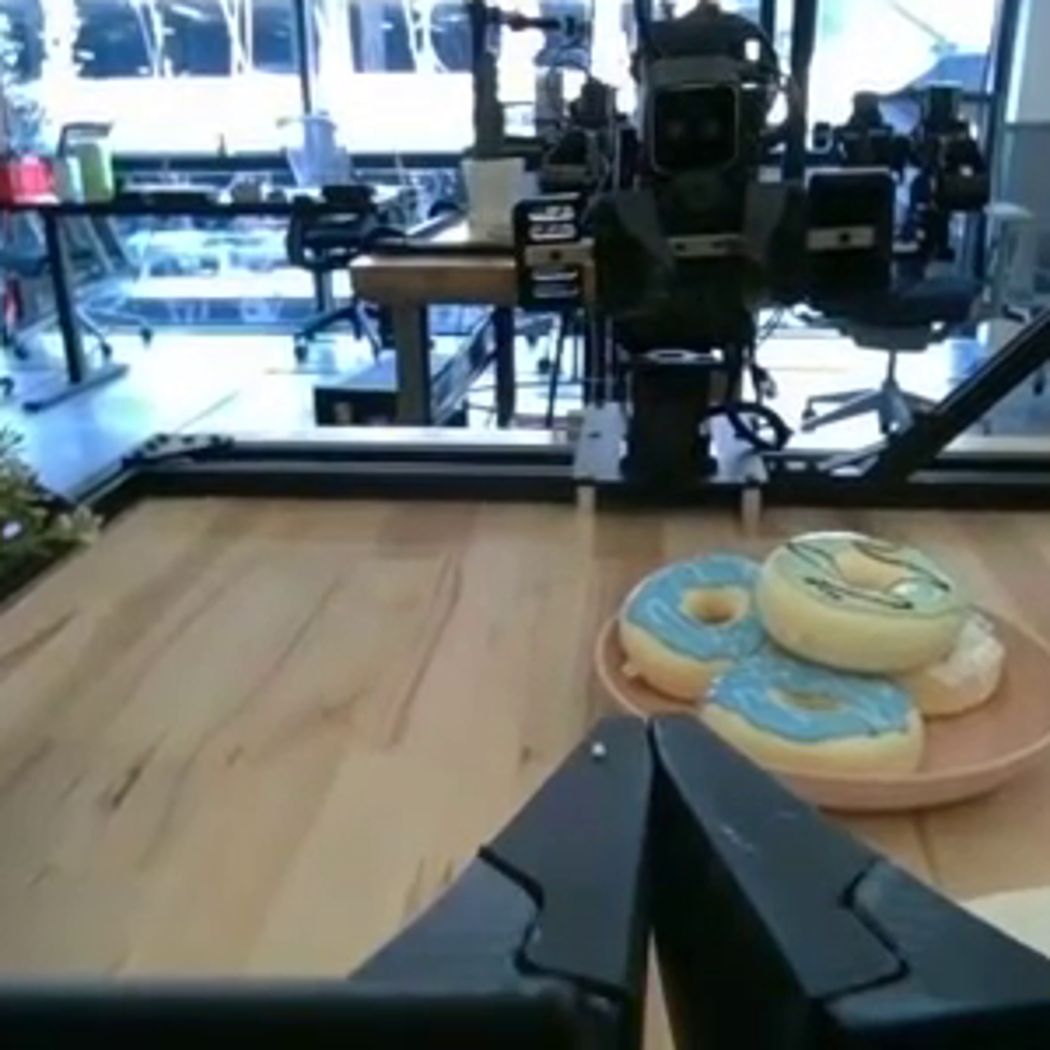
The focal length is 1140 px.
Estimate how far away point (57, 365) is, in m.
3.71
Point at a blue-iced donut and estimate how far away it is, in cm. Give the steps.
Position in the image: (827, 722)
Edge pixels: (709, 695), (923, 746)
Size in pixels = sqrt((923 - 709)**2 + (746 - 695)**2) = 220 px
True size ~ 7.8 cm
Depth = focal length * true size / size in pixels = 1140 * 7.8 / 220 = 40.4 cm
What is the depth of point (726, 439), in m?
0.76
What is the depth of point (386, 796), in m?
0.43
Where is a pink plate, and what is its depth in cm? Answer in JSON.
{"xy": [1020, 736], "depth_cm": 44.1}
